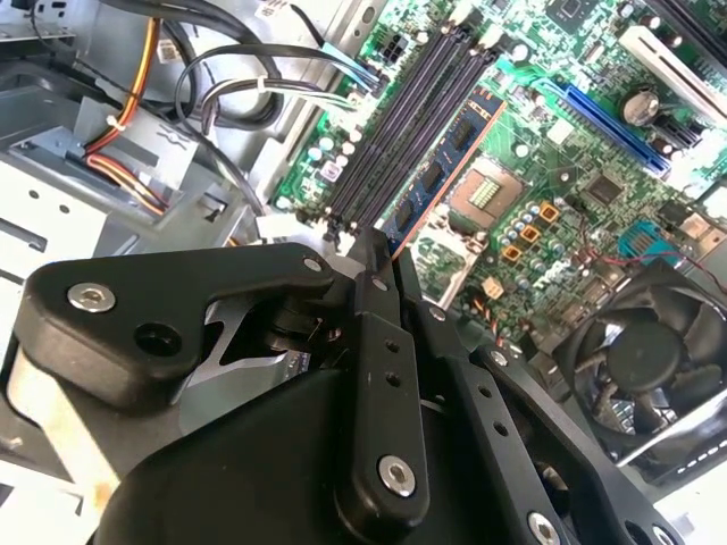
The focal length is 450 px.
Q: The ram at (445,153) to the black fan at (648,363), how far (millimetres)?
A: About 181 mm apart.
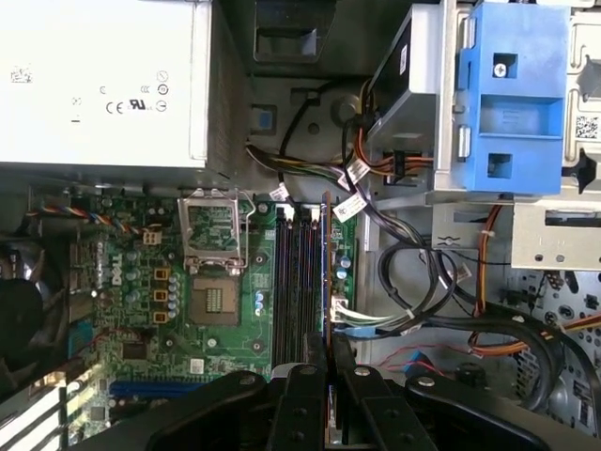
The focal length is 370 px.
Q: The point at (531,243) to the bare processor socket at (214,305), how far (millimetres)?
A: About 239 mm apart.
